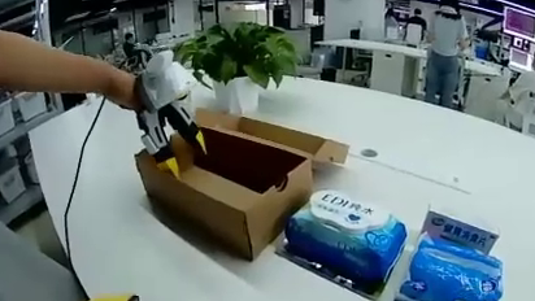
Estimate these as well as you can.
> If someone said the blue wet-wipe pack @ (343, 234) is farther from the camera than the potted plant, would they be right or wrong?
Wrong
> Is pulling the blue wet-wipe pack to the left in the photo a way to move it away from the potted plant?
No
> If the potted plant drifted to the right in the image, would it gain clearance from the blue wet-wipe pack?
No
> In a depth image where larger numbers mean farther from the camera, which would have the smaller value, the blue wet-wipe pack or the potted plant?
The blue wet-wipe pack
